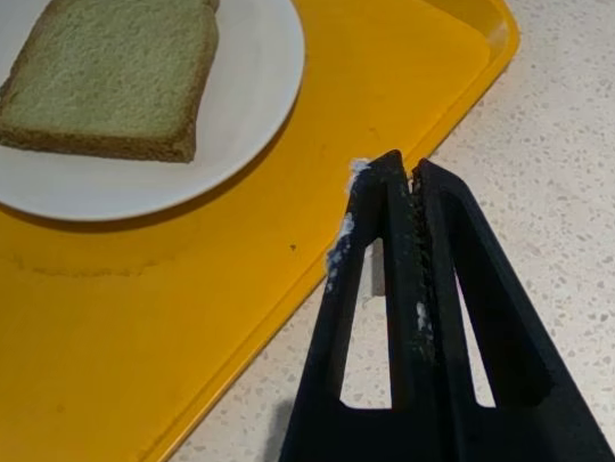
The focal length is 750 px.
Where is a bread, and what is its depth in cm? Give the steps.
Pixel: (104, 84)
Opposite edges: (23, 46), (211, 63)
Size in pixels = sqrt((211 - 23)^2 + (63 - 46)^2) = 189 px
Actual size ≈ 10.3 cm
Distance = focal length * actual size / size in pixels = 750 * 10.3 / 189 = 40.9 cm
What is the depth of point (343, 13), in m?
0.455
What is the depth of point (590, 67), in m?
0.431
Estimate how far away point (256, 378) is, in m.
0.334
